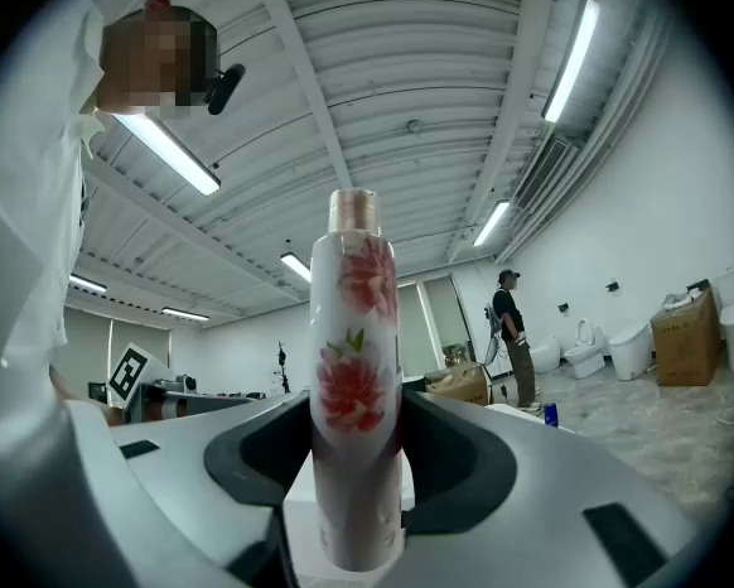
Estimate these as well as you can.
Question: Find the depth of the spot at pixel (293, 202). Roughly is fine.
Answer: 2.0 m

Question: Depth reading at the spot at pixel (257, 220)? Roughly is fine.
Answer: 2.1 m

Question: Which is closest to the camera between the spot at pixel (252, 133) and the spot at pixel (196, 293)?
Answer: the spot at pixel (252, 133)

